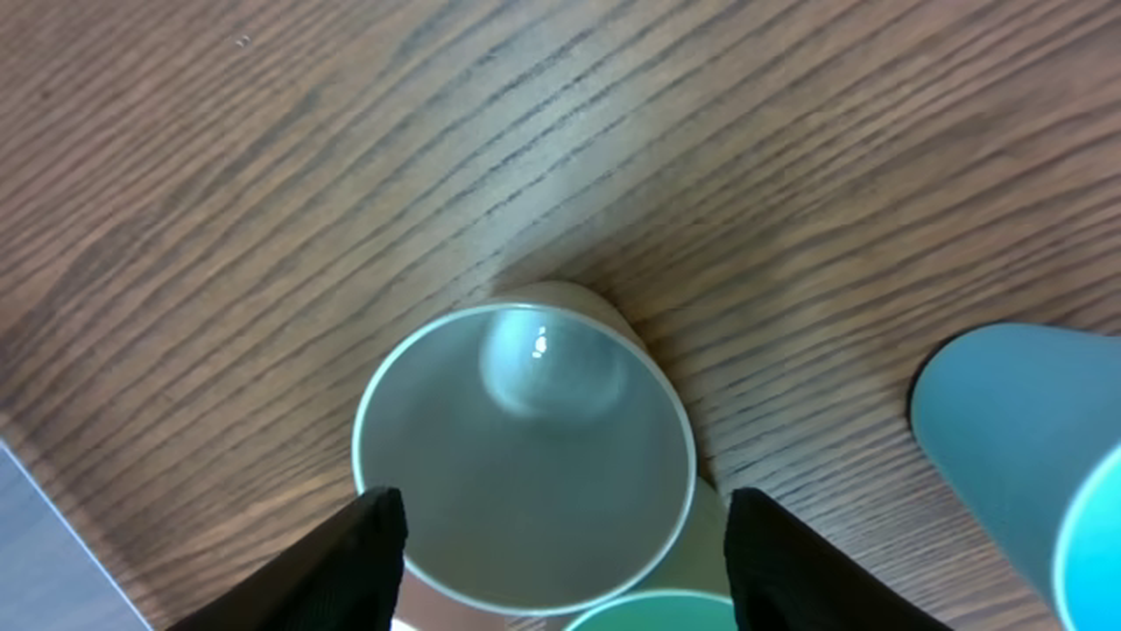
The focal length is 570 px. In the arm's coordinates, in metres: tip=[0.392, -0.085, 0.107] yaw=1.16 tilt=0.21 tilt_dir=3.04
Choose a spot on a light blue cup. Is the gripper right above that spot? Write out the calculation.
Light blue cup: at (1018, 388)
Going straight down, the gripper lands at: (577, 339)
Gap right in the picture ≈ 0.119 m
Gap up in the picture ≈ 0.002 m
Picture right, in the arm's axes = (cos(yaw), sin(yaw)) = (cos(1.16), sin(1.16)) = (0.399, 0.917)
Picture up, in the arm's axes = (-sin(yaw), cos(yaw)) = (-0.917, 0.399)
Move = gap right · picture right + gap up · picture up = 0.119 · (0.399, 0.917) + 0.002 · (-0.917, 0.399) = (0.046, 0.110) m
New position = tip + move = (0.392, -0.085) + (0.046, 0.110) = (0.438, 0.025) m
Distance to move = √(0.046² + 0.110²) = 0.119 m
Lined up (within 0.02 m)? 0.119 ≥ 0.02, so no
